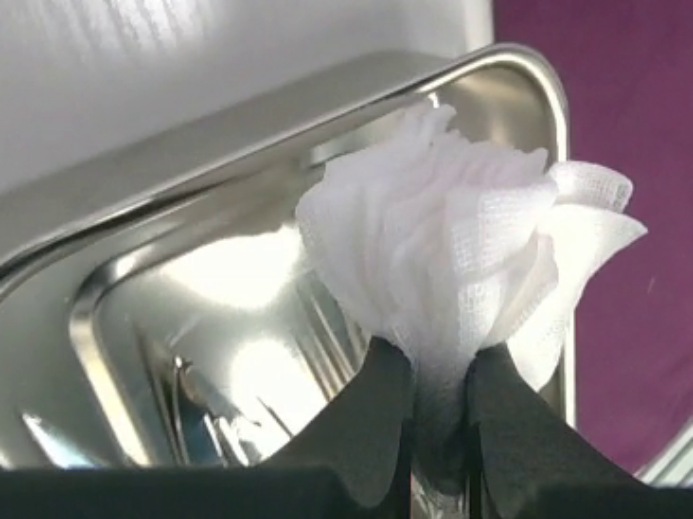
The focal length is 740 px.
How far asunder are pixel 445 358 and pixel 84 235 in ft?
0.208

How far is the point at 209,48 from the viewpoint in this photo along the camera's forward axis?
0.173 metres

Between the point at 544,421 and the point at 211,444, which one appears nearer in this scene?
the point at 544,421

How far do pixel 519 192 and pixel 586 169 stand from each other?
3.2 cm

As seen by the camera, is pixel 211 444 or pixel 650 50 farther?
pixel 650 50

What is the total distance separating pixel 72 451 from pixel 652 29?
0.244 metres

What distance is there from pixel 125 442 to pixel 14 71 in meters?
0.094

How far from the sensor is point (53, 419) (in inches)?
7.18

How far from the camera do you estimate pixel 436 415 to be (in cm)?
9.4

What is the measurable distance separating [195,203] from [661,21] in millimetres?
200

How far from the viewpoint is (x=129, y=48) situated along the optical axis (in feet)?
0.534

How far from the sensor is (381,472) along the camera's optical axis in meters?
0.075

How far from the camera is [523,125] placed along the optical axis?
0.652 feet

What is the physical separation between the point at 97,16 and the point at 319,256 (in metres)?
0.077

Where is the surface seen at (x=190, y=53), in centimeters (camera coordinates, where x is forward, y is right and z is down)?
(17.1, -3.5, -4.7)

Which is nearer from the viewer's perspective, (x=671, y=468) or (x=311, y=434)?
(x=311, y=434)

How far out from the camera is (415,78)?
157 millimetres

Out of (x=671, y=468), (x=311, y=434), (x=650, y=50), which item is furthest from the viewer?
(x=671, y=468)

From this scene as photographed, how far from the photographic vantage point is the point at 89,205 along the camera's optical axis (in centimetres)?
16.7

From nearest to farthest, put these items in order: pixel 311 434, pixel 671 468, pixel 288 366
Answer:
pixel 311 434, pixel 288 366, pixel 671 468

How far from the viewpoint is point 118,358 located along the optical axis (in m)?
0.187

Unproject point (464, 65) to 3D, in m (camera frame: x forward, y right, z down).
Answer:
(0.163, 0.027, -0.044)

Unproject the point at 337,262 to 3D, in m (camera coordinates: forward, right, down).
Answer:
(0.118, -0.001, 0.000)
